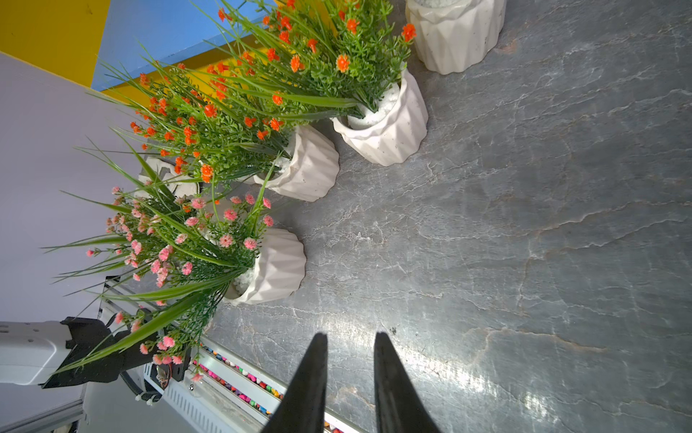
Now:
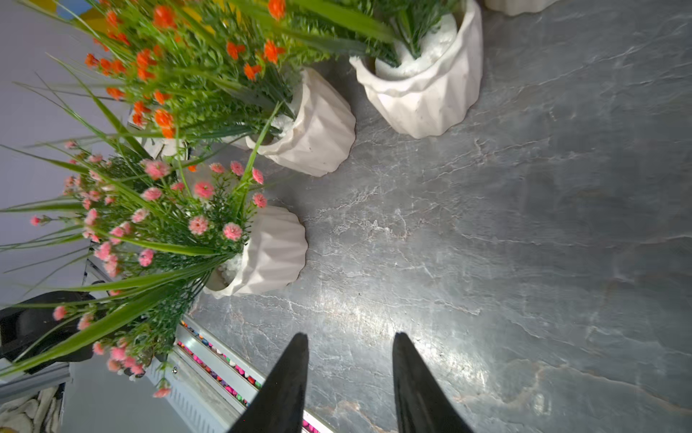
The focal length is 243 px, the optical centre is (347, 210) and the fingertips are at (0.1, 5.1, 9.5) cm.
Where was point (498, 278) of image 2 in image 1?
[453, 267]
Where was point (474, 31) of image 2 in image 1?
[410, 93]
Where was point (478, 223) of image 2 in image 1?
[435, 227]
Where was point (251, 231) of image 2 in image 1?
[261, 246]
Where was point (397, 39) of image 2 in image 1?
[359, 103]
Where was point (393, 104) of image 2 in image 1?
[361, 144]
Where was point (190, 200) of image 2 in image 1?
[218, 224]
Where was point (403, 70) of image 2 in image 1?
[367, 121]
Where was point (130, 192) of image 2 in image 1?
[173, 221]
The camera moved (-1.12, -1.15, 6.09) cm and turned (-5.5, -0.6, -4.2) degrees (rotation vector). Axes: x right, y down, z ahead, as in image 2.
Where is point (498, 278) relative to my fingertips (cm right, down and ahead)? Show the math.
Match in image 1: (453, 267)
Lens distortion: small
Without the rotation = (453, 267) rotated by (5.5, 0.6, 4.2) degrees = (450, 251)
Shift in x = 450 − 498 = -48 px
Pixels from centre = 450 − 347 = 103 px
Depth = (focal length × move right − pixels from centre × move ahead) / shift = (243 × (-1.12) − 103 × 6.09) / (-48) = (-272.16 − 627.27) / (-48) = -899.43 / (-48) = 18.7 cm
Right of the camera ≈ 11.7 cm
Down from the camera ≈ 4.8 cm
Offset = (right, down, depth) − fingertips = (11.7, 4.8, 18.7) − (0.1, 5.1, 9.5) = (11.6, -0.3, 9.2) cm
Between the fingers? no
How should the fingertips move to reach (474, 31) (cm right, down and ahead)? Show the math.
Match in image 1: (410, 93)
Lens distortion: small
Without the rotation = (410, 93) rotated by (5.5, 0.6, 4.2) degrees = (426, 68)
Shift in x = 426 − 474 = -48 px
Pixels from centre = 426 − 347 = 79 px
Depth = (focal length × move right − pixels from centre × move ahead) / shift = (243 × (-1.12) − 79 × 6.09) / (-48) = (-272.16 − 481.11) / (-48) = -753.27 / (-48) = 15.7 cm
Right of the camera ≈ 8.2 cm
Down from the camera ≈ -10.8 cm
Offset = (right, down, depth) − fingertips = (8.2, -10.8, 15.7) − (0.1, 5.1, 9.5) = (8.1, -15.9, 6.2) cm
Between the fingers? no
